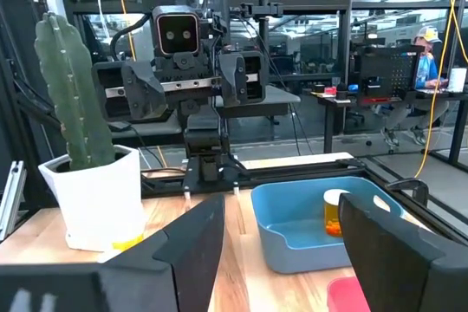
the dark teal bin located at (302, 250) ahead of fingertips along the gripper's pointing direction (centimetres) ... 20
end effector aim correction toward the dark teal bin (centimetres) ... 4 to the right, 18 down
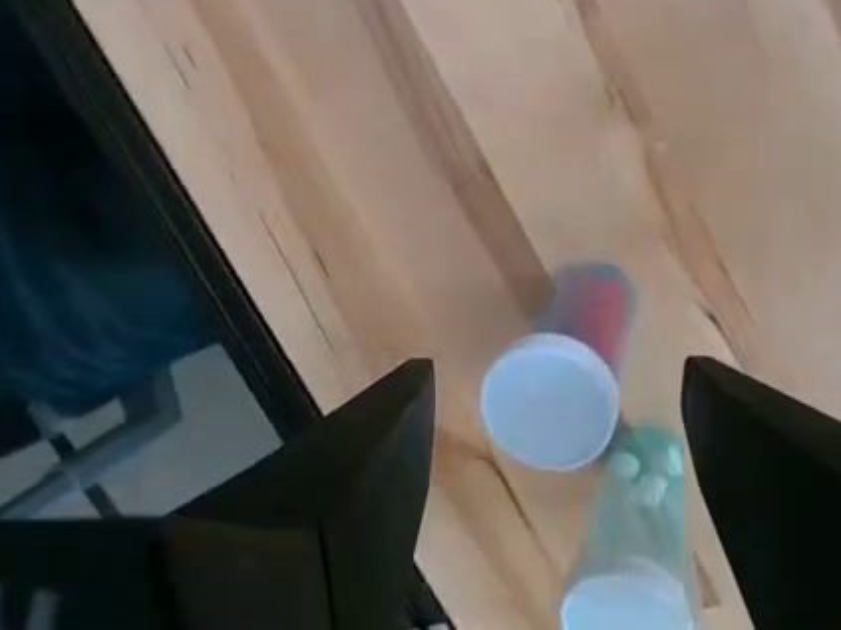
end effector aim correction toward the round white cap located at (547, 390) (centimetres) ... 0 to the left, 1 down
